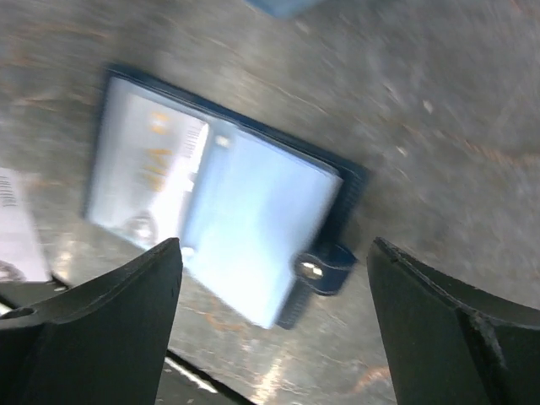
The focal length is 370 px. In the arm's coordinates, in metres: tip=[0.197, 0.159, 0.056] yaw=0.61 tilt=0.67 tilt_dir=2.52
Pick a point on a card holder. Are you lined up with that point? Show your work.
Card holder: at (256, 197)
Where the gripper would land if it went straight down: (296, 215)
Gap right in the picture: about -0.021 m
Gap up in the picture: about 0.008 m
Picture right, in the arm's axes = (cos(yaw), sin(yaw)) = (cos(0.61), sin(0.61)) = (0.820, 0.573)
Picture up, in the arm's axes = (-sin(yaw), cos(yaw)) = (-0.573, 0.820)
Move = gap right * picture right + gap up * picture up = -0.021 * (0.820, 0.573) + 0.008 * (-0.573, 0.820) = (-0.022, -0.005) m
Target = tip + move = (0.197, 0.159) + (-0.022, -0.005) = (0.175, 0.154) m
Distance to move = sqrt((-0.022)^2 + (-0.005)^2) = 0.023 m
Lined up (within 0.02 m)? 0.023 >= 0.02, so no
